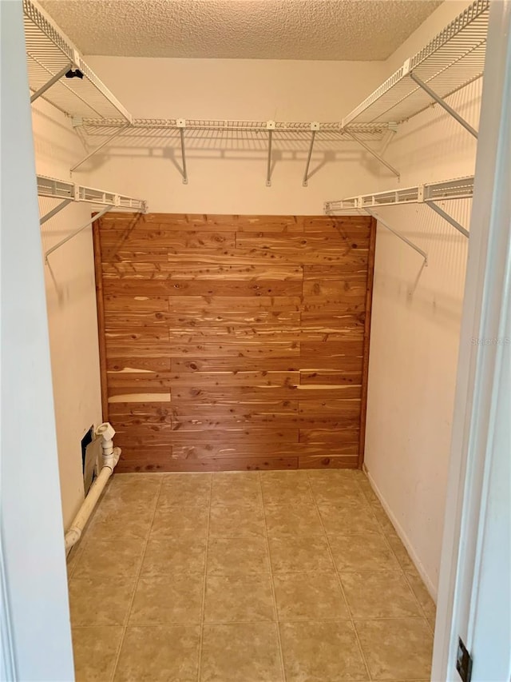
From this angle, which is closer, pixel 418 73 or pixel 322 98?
pixel 418 73

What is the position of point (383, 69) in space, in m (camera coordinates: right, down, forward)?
(0.75, -1.59, 2.90)

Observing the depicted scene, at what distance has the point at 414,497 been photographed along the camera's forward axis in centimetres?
243

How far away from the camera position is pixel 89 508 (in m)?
2.61

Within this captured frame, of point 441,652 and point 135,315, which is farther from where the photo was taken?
point 135,315

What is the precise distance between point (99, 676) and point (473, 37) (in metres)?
2.48

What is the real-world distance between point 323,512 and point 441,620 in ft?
6.70

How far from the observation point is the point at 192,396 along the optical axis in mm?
3229

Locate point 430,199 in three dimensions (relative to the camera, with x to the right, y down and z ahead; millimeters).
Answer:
(568, -458, 1605)

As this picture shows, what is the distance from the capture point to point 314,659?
1879mm

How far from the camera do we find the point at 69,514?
255 centimetres

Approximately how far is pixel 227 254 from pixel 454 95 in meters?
1.51

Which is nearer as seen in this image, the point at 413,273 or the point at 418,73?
the point at 418,73

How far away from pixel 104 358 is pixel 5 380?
2.57 metres

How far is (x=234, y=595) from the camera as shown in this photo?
2.20 metres

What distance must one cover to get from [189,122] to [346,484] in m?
2.37

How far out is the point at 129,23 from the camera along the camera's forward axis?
7.80 feet

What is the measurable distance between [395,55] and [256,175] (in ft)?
3.27

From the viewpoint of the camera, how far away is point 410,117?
101 inches

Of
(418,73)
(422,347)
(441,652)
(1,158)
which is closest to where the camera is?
(1,158)

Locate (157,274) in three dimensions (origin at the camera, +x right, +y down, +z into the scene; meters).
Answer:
(-0.61, -0.41, 3.07)

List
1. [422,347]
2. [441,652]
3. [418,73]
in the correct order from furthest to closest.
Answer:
[422,347]
[418,73]
[441,652]

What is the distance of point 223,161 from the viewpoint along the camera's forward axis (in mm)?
2998
